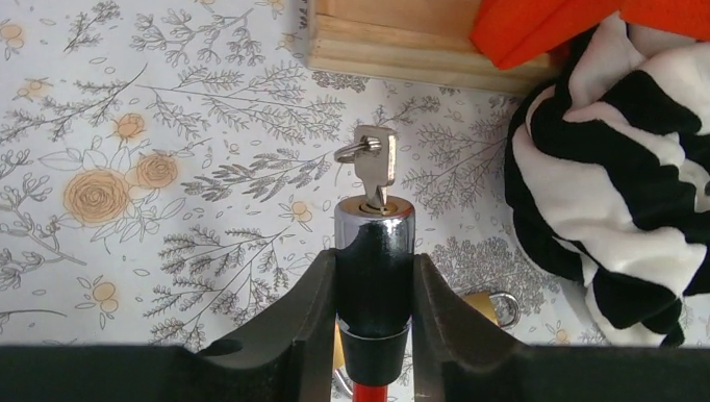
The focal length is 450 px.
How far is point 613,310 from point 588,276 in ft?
0.11

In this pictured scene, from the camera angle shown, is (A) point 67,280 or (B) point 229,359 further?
(A) point 67,280

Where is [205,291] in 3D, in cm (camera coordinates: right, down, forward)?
(-10.1, 6.1, 31.1)

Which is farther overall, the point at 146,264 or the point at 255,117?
the point at 255,117

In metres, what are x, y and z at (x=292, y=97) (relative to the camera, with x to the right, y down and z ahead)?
(-0.051, -0.085, 0.372)

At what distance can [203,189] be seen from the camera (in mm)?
332

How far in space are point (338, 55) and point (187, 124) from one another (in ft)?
0.42

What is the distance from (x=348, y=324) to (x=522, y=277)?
0.894 ft

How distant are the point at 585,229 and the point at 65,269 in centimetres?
36.1

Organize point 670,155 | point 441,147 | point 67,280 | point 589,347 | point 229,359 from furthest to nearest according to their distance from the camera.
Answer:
1. point 441,147
2. point 670,155
3. point 67,280
4. point 229,359
5. point 589,347

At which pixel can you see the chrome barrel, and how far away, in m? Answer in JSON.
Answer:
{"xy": [375, 222], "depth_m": 0.125}

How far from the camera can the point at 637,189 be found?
1.026 ft

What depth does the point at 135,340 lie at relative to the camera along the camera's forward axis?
0.29m

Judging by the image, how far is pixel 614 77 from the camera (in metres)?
0.34

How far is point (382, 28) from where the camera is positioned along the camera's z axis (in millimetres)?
348

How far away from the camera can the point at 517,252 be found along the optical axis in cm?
37.5

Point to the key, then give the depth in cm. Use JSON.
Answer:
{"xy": [374, 157], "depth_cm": 12.6}

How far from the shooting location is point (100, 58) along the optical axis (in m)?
0.34

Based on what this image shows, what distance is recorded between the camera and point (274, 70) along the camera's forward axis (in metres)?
0.38
